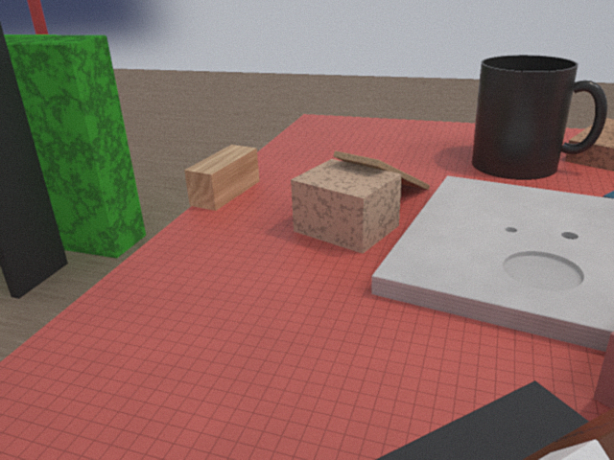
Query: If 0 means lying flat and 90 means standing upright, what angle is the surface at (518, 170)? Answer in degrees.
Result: 89°
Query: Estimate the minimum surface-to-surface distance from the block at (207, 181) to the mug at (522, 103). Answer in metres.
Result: 0.215 m
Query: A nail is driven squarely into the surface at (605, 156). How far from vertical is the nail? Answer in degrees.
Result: 90°
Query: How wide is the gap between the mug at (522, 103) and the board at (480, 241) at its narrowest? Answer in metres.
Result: 0.047 m
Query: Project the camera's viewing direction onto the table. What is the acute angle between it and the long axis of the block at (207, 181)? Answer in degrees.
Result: 28°
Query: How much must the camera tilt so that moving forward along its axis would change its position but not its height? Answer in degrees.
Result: 27°
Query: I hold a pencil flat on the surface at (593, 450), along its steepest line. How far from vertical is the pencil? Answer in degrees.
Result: 57°
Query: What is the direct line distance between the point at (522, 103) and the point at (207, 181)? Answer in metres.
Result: 0.285 m
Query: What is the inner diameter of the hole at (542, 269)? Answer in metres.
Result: 0.048 m
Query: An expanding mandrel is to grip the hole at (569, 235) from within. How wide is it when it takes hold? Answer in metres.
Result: 0.011 m
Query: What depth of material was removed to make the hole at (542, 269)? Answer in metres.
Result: 0.004 m
